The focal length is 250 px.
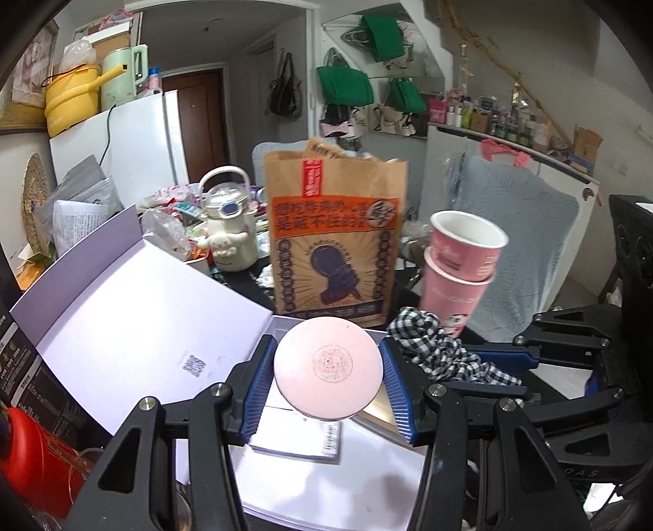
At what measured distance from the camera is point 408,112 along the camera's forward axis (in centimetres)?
199.2

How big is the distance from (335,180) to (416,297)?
0.862ft

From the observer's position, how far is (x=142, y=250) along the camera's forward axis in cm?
26.9

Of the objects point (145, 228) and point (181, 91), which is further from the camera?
point (181, 91)

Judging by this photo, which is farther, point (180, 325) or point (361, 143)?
point (361, 143)

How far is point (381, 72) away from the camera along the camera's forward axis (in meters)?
1.71

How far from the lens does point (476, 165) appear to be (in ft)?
2.15

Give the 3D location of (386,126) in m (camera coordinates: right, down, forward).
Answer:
(0.576, -1.410, 2.013)

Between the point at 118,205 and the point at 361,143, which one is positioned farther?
the point at 361,143

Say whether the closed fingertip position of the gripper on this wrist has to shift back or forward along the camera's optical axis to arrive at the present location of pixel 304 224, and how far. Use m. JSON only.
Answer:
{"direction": "forward", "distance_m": 0.121}

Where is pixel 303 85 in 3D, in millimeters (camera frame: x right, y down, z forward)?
(-167, -1438, 1490)

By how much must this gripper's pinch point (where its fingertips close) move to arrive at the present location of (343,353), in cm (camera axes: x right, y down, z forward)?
(0.8, -0.1, -2.3)

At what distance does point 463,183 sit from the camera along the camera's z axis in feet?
2.34

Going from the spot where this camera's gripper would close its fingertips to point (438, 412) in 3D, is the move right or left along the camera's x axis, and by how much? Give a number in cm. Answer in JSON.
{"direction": "right", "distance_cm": 3.6}

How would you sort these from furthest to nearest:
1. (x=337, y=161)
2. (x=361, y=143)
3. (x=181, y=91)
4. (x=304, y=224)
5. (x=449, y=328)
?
(x=181, y=91) > (x=361, y=143) > (x=449, y=328) > (x=304, y=224) > (x=337, y=161)

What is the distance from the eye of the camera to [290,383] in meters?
0.10

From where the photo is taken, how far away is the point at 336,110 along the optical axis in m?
1.57

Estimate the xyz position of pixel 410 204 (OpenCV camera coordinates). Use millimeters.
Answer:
(710, -600, 1947)

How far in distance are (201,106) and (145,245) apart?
3648 mm

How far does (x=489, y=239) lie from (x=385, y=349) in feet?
0.72

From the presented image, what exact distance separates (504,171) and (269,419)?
91.2 centimetres

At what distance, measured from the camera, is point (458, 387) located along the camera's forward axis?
4.01 inches

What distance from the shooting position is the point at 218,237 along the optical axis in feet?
1.30

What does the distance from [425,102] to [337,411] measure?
8.688ft

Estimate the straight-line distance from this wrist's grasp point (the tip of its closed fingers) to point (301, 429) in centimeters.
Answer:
15.0

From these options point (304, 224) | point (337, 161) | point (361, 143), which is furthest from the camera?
point (361, 143)

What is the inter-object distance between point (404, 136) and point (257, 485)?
2.31 meters
